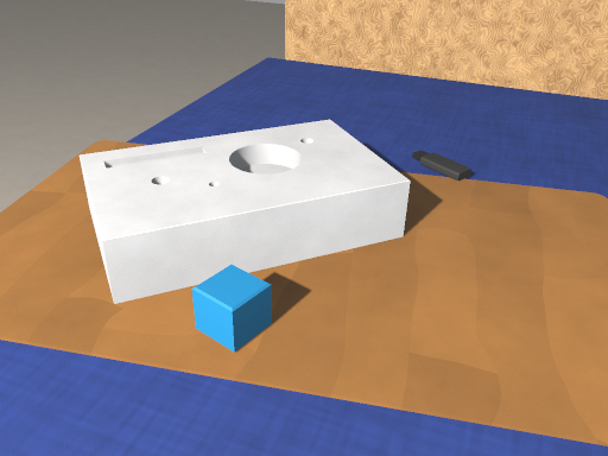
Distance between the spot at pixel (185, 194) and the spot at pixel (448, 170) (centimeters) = 23.1
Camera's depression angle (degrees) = 31
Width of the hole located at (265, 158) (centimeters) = 5.1
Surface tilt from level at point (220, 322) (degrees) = 90
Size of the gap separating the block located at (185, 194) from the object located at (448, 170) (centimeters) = 7.7
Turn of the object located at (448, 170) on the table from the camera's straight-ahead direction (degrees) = 39
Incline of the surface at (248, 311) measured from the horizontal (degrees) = 90
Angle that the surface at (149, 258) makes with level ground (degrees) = 90
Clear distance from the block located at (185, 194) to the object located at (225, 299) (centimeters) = 2.6
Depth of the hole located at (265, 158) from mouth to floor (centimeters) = 1.6
